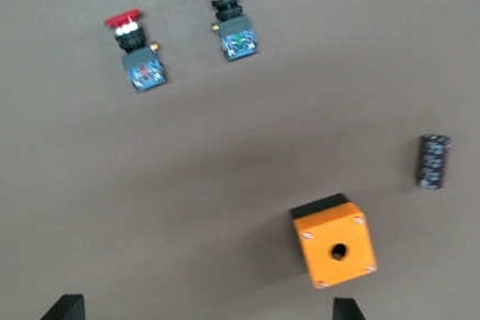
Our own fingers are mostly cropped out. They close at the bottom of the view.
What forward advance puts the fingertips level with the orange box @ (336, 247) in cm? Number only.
31.6

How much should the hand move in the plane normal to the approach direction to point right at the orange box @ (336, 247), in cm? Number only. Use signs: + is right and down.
[12.5, 8.5]

